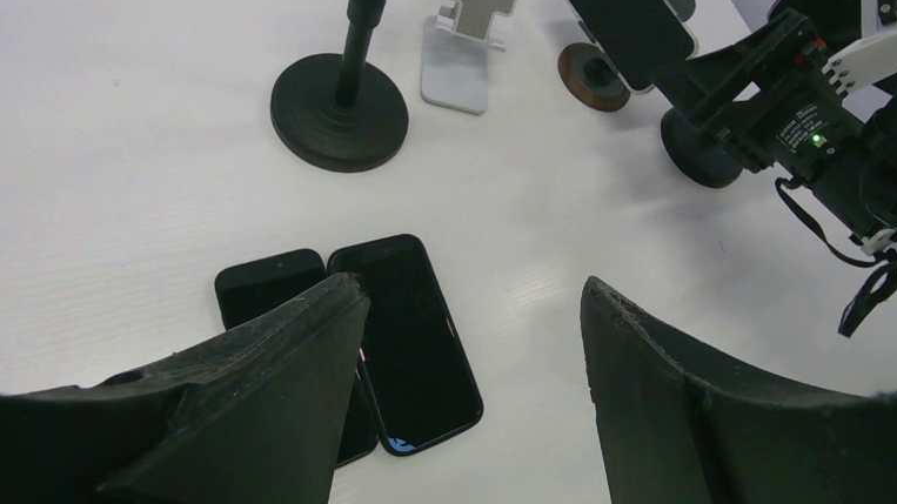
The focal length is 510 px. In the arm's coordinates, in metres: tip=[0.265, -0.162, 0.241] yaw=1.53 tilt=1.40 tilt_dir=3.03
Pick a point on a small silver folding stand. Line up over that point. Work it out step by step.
Small silver folding stand: at (446, 54)
Where the gripper would land: (351, 405)
Offset right in the picture: about 0.046 m
Offset up in the picture: about 0.331 m
Picture right, in the arm's axes = (cos(yaw), sin(yaw)) = (cos(1.53), sin(1.53)) = (0.041, 0.999)
Picture up, in the arm's axes = (-sin(yaw), cos(yaw)) = (-0.999, 0.041)
Move = offset right * picture right + offset up * picture up = 0.046 * (0.041, 0.999) + 0.331 * (-0.999, 0.041) = (-0.329, 0.060) m
Target = tip + move = (0.265, -0.162) + (-0.329, 0.060) = (-0.064, -0.102) m
Distance to move = sqrt((-0.329)^2 + 0.060^2) = 0.334 m
Lined up to begin with (within 0.02 m)? 0.334 >= 0.02, so no
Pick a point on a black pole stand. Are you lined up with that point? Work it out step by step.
Black pole stand: at (337, 103)
Where the gripper would land: (351, 405)
Offset right in the picture: about -0.044 m
Offset up in the picture: about 0.227 m
Picture right, in the arm's axes = (cos(yaw), sin(yaw)) = (cos(1.53), sin(1.53)) = (0.041, 0.999)
Picture up, in the arm's axes = (-sin(yaw), cos(yaw)) = (-0.999, 0.041)
Move = offset right * picture right + offset up * picture up = -0.044 * (0.041, 0.999) + 0.227 * (-0.999, 0.041) = (-0.229, -0.035) m
Target = tip + move = (0.265, -0.162) + (-0.229, -0.035) = (0.036, -0.197) m
Distance to move = sqrt((-0.229)^2 + (-0.035)^2) = 0.232 m
Lined up (within 0.02 m)? 0.232 >= 0.02, so no
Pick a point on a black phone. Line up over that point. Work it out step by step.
Black phone: at (629, 17)
Where the gripper would land: (351, 405)
Offset right in the picture: about 0.206 m
Offset up in the picture: about 0.366 m
Picture right, in the arm's axes = (cos(yaw), sin(yaw)) = (cos(1.53), sin(1.53)) = (0.041, 0.999)
Picture up, in the arm's axes = (-sin(yaw), cos(yaw)) = (-0.999, 0.041)
Move = offset right * picture right + offset up * picture up = 0.206 * (0.041, 0.999) + 0.366 * (-0.999, 0.041) = (-0.357, 0.221) m
Target = tip + move = (0.265, -0.162) + (-0.357, 0.221) = (-0.092, 0.059) m
Distance to move = sqrt((-0.357)^2 + 0.221^2) = 0.420 m
Lined up to begin with (within 0.02 m)? 0.420 >= 0.02, so no
